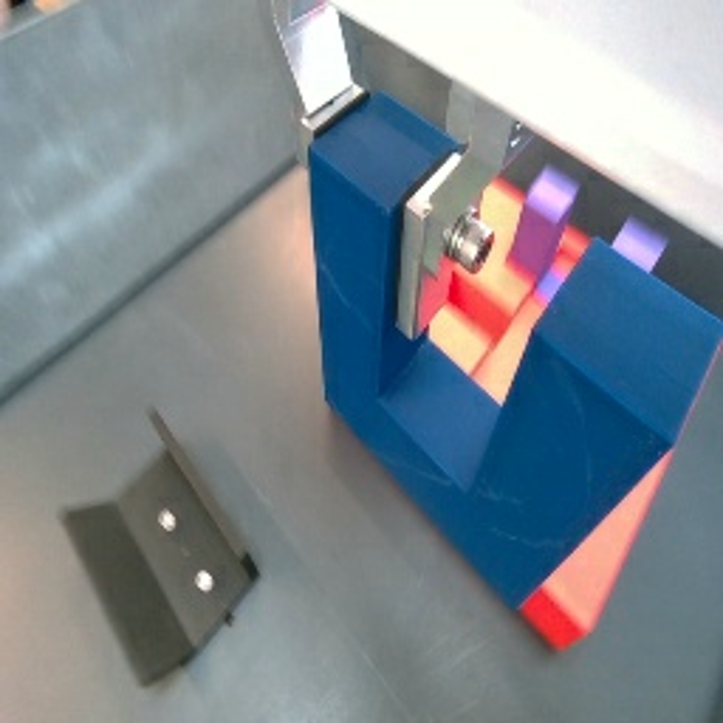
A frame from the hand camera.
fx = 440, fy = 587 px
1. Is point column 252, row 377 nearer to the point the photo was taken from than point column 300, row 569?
no
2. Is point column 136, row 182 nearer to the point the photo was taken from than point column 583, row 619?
no
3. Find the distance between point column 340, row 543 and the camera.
34.4 centimetres from the camera.
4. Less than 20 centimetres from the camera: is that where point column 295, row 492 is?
no
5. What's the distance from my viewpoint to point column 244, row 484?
It's 36.8 centimetres away.
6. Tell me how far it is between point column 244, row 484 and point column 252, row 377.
Estimated: 8.1 centimetres.
